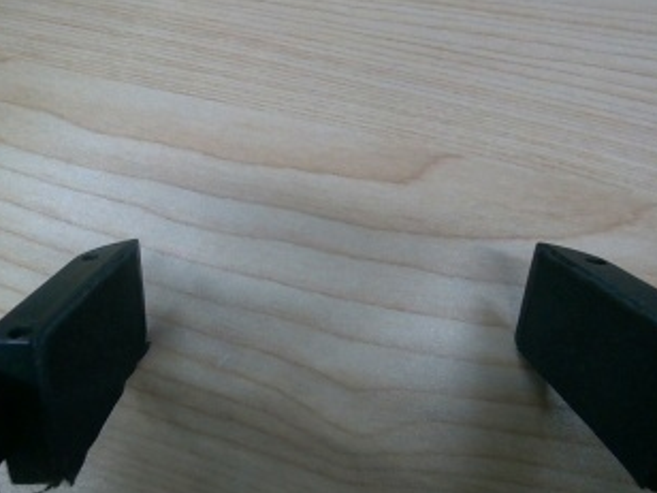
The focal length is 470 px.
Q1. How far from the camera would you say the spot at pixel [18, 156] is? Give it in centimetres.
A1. 11.7cm.

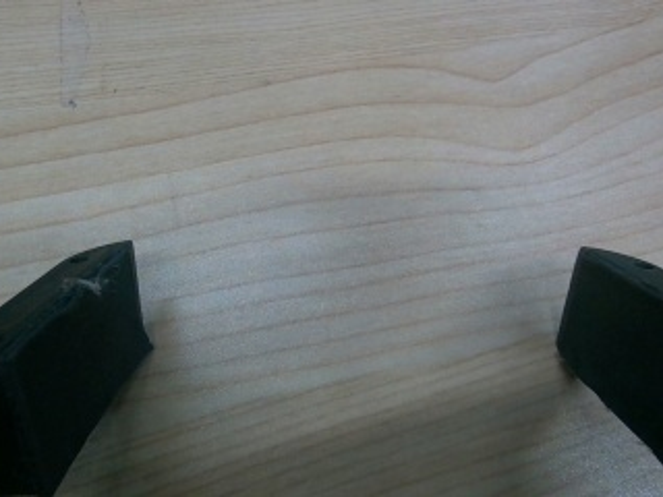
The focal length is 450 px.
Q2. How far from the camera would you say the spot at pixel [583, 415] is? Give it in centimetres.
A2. 9.4cm.

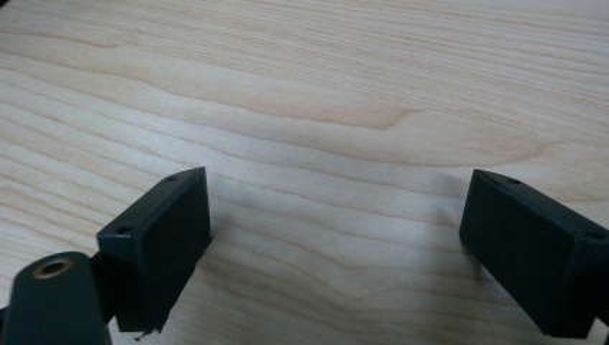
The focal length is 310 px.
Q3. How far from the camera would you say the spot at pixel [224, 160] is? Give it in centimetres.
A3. 11.3cm.

